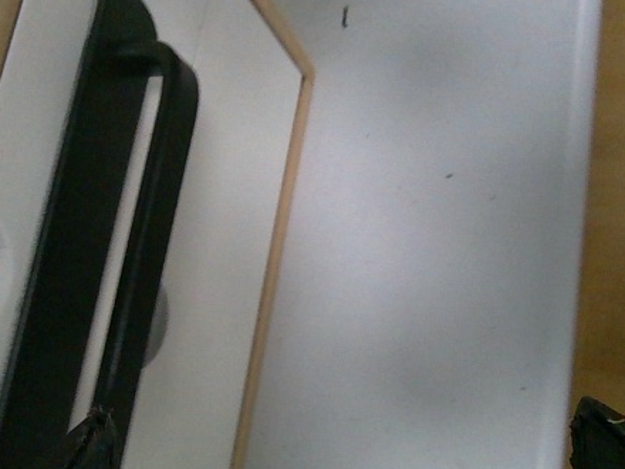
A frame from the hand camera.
How far from the camera would you say point <132, 270> is? Use inches.
Around 6.4 in.
How far from the camera would you say point <147, 256> is? Use inches.
Around 6.5 in.
How far from the camera would you say point <480, 370> is? Use inches.
Around 10.8 in.
How far from the camera would you say point <578, 425> is? Use inches.
Around 4.0 in.
How far from the camera would you say point <529, 36> is? Use inches.
Around 12.4 in.
